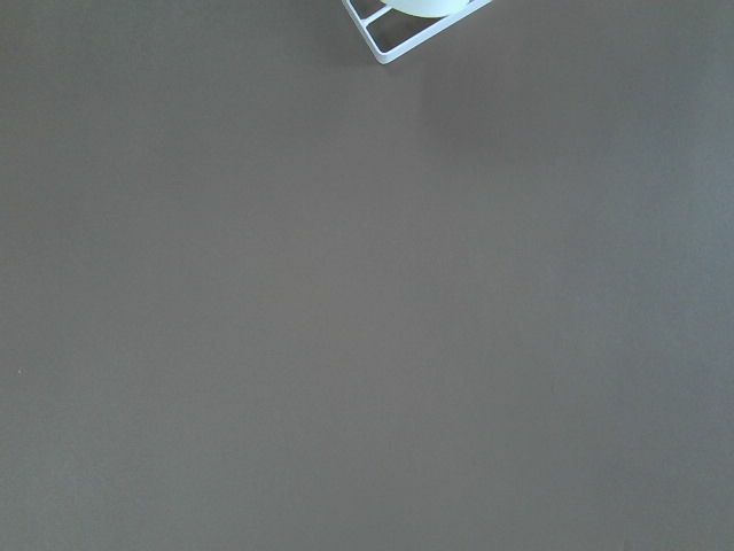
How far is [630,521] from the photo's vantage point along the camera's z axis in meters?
0.34

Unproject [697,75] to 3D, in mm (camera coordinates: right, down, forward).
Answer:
(215, -132, 345)

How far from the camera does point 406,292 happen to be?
0.35 meters

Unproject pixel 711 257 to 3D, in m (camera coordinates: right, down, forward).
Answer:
(0.223, -0.014, 0.344)

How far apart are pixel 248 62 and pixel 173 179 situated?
9.1 centimetres

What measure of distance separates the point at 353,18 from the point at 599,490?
0.35m

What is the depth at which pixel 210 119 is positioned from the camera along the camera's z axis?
1.153 ft

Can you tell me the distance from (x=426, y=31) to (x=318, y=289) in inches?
7.19

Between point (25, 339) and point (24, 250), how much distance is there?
59 mm

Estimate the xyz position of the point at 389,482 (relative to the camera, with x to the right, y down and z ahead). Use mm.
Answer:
(14, 133, 348)

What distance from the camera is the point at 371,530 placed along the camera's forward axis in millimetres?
348

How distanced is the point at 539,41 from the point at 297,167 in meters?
0.18

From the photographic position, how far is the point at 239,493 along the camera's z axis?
1.147ft

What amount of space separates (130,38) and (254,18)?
0.08 m

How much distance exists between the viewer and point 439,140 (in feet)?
1.14

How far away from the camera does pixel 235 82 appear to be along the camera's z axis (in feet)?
1.15

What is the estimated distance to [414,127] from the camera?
13.72 inches

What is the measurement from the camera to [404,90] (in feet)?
1.15
